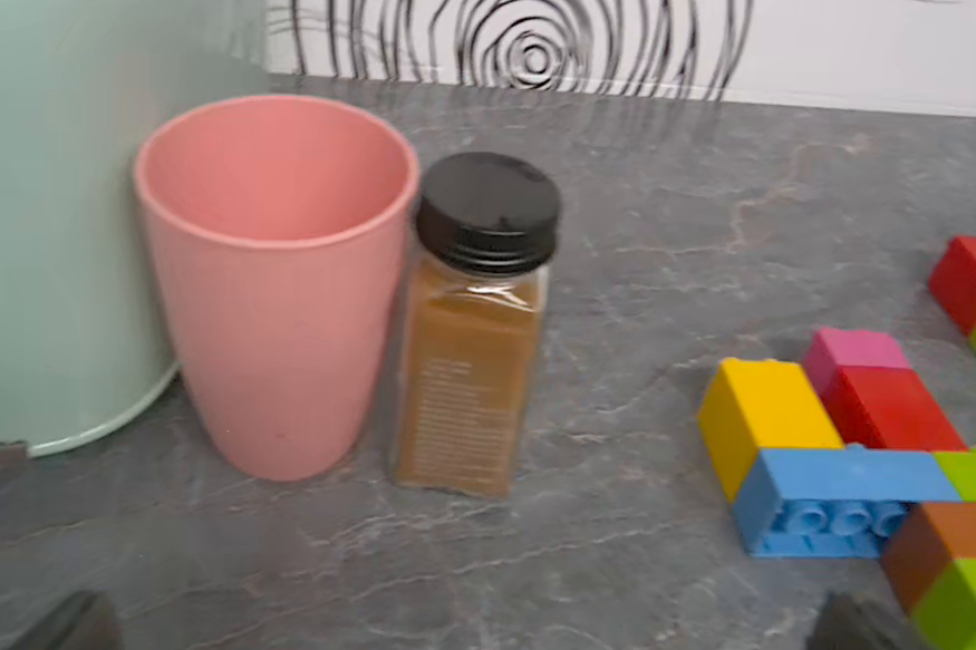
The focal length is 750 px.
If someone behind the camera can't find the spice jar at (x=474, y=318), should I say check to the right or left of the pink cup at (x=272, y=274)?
right

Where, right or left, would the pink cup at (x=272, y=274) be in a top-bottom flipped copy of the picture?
left

